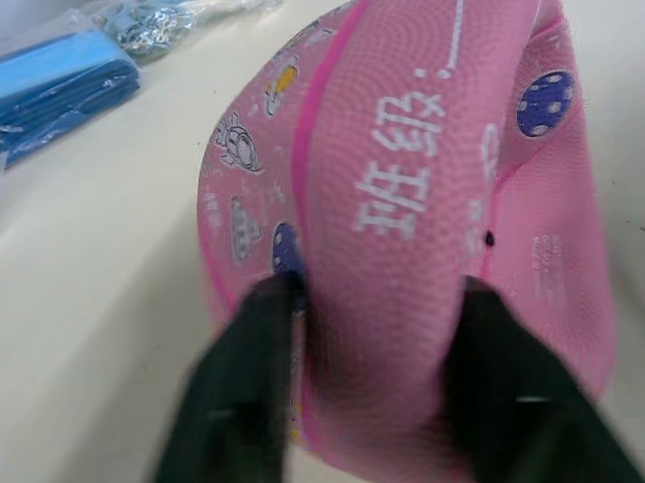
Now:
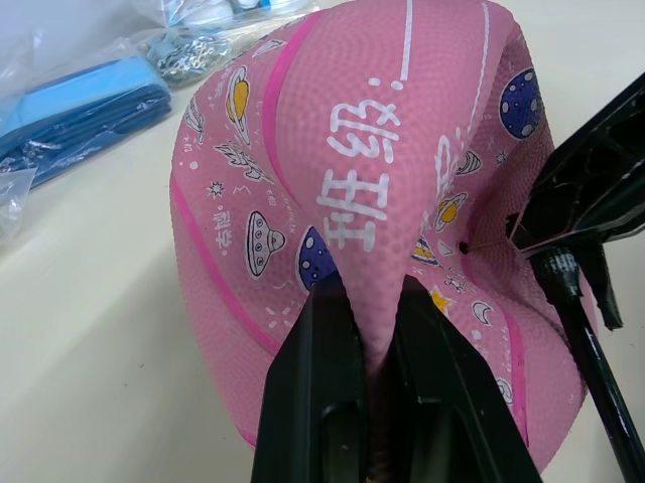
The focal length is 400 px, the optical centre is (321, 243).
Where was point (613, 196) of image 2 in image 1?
moved
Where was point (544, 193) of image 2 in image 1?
moved
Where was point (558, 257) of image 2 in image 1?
moved
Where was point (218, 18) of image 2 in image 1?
out of view
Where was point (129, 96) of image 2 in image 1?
[95, 72]
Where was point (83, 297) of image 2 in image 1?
[75, 285]
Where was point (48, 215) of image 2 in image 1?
[19, 203]
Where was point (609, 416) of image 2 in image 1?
moved
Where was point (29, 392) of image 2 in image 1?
[33, 385]
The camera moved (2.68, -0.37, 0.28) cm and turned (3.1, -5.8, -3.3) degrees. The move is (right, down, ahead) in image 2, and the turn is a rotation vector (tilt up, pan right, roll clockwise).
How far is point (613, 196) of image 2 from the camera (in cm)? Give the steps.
In image 1: it moved, so can't triangulate
Depth by eye ~ 10.3 cm
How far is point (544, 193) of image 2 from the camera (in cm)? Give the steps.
In image 1: it moved, so can't triangulate
Depth by eye ~ 12.0 cm
